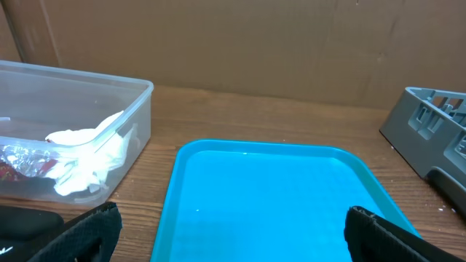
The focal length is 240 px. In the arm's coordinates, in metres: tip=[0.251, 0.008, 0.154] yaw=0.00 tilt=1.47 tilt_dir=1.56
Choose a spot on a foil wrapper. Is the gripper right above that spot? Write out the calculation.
Foil wrapper: at (31, 161)
Where the gripper would land: below the picture
Offset right in the picture ≈ -0.209 m
Offset up in the picture ≈ 0.137 m
Picture right, in the arm's axes = (cos(yaw), sin(yaw)) = (cos(0.00), sin(0.00)) = (1.000, 0.000)
Picture up, in the arm's axes = (-sin(yaw), cos(yaw)) = (0.000, 1.000)
Move = offset right × picture right + offset up × picture up = -0.209 × (1.000, 0.000) + 0.137 × (0.000, 1.000) = (-0.209, 0.137) m
Target = tip + move = (0.251, 0.008) + (-0.209, 0.137) = (0.042, 0.145) m
Length of the move = √((-0.209)² + 0.137²) = 0.250 m
Lined up (within 0.02 m)? 0.250 ≥ 0.02, so no
